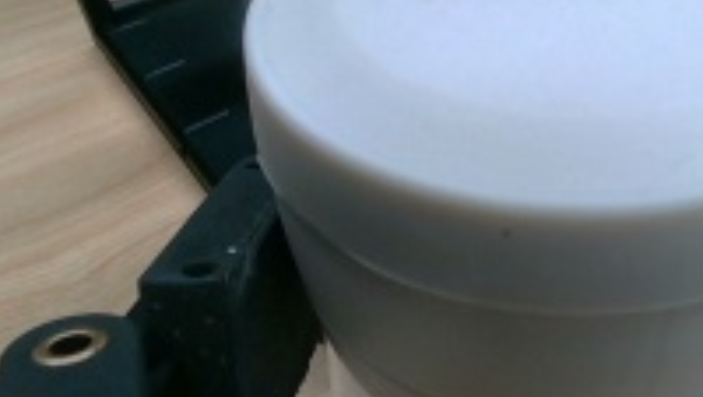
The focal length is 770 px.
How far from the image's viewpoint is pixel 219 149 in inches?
9.94

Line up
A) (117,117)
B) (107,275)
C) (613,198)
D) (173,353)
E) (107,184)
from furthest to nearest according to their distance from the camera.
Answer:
1. (117,117)
2. (107,184)
3. (107,275)
4. (173,353)
5. (613,198)

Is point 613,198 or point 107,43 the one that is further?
point 107,43

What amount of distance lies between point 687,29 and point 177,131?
22.6cm

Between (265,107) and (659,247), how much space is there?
2.8cm

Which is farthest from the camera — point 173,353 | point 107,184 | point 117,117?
point 117,117

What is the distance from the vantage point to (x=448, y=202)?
0.046 metres

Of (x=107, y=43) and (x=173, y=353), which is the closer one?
(x=173, y=353)

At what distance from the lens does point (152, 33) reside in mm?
308

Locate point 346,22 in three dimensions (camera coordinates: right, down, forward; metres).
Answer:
(0.000, -0.013, 0.057)

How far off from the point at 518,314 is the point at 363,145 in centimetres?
1.5

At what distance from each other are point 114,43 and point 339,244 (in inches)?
10.79

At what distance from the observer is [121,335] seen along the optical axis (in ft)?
0.225

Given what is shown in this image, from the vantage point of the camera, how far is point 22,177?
27.3cm

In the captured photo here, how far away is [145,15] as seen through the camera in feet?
1.046

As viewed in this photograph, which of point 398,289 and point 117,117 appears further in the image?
point 117,117

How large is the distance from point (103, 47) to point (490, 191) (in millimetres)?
294

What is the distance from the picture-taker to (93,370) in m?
0.065

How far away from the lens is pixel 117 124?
0.945ft

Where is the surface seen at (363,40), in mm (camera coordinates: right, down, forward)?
(1, -11, 55)

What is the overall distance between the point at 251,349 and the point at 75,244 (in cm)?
19.0

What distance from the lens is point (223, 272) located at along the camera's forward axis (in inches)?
2.75

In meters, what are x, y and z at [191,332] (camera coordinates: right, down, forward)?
(-0.014, 0.012, 0.070)
